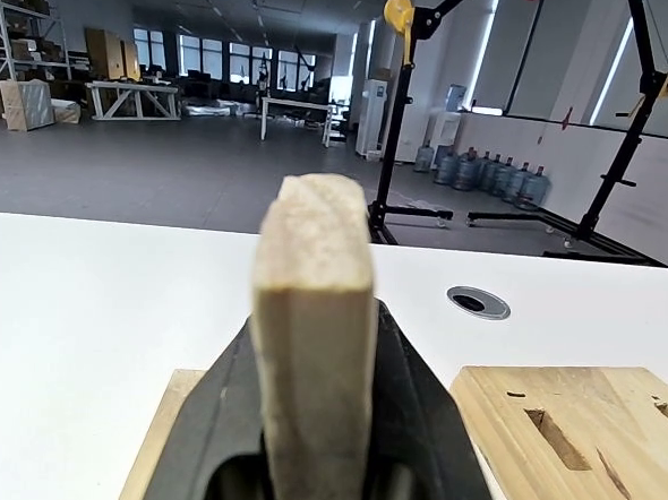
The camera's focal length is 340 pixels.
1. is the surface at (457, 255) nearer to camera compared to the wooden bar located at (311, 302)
No.
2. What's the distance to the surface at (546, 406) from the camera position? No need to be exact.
7 inches.
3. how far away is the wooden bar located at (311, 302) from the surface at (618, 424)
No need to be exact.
9 inches.
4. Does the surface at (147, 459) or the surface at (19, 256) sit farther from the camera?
The surface at (19, 256).
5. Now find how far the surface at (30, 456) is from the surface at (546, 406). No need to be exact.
10 inches.
